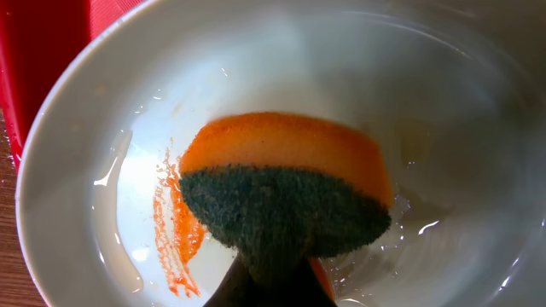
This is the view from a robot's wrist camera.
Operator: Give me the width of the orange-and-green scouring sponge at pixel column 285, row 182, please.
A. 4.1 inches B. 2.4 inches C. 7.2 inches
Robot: B
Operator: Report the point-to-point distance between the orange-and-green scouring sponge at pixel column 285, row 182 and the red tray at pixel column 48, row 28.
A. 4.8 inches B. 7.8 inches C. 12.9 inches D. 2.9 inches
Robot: D
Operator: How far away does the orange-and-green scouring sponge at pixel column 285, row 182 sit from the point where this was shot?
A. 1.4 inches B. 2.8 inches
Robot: B
